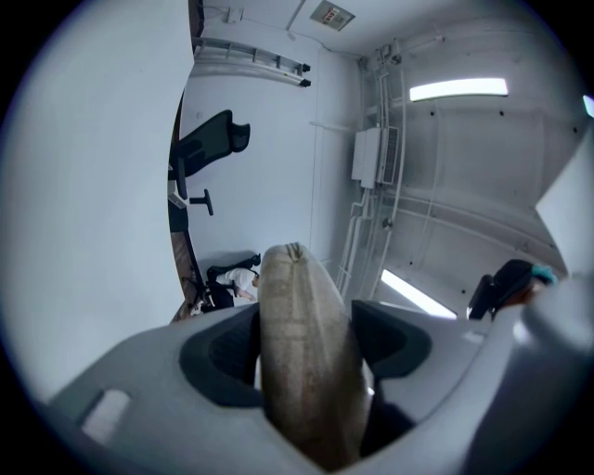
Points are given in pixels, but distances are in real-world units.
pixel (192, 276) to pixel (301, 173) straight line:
2.18 m
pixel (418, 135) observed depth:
1.48 m
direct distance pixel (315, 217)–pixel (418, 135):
2.13 m
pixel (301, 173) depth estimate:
2.01 m
